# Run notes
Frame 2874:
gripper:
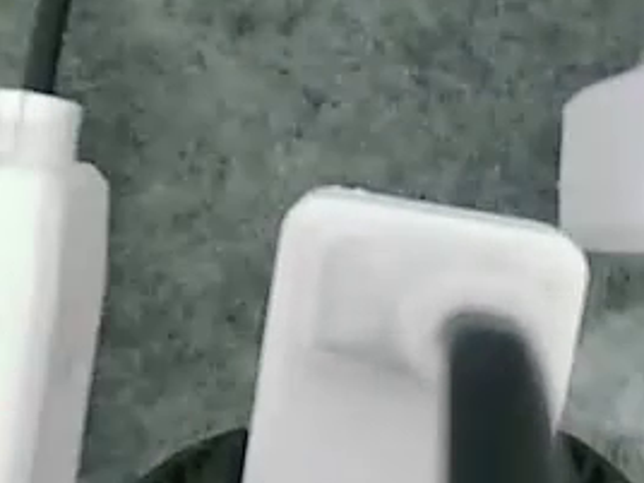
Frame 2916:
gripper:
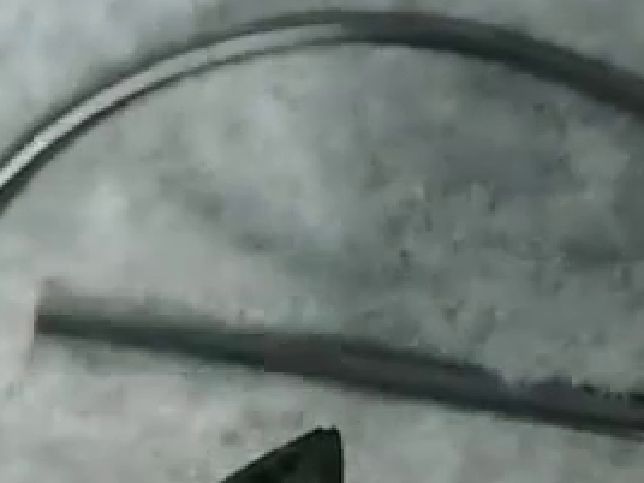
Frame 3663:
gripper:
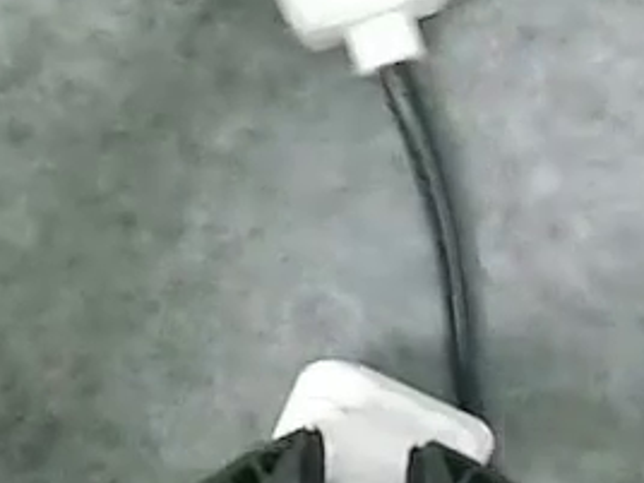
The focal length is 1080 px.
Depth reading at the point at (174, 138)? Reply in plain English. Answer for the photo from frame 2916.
By my estimate, the point at (174, 138) is 0.122 meters from the camera.

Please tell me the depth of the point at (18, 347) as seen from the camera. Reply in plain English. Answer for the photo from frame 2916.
The point at (18, 347) lies at roughly 0.134 meters from the camera.

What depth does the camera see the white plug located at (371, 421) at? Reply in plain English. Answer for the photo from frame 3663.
Along the camera's viewing axis, the white plug located at (371, 421) is 0.155 meters out.

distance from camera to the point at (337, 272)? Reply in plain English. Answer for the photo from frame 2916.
The camera is separated from the point at (337, 272) by 0.125 meters.

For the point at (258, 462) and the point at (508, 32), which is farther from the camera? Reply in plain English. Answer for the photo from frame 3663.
Between the point at (508, 32) and the point at (258, 462), the one that lies farther from the camera is the point at (508, 32).

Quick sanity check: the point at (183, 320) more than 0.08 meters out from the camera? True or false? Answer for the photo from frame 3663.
true

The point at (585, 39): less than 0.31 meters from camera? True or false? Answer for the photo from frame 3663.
true

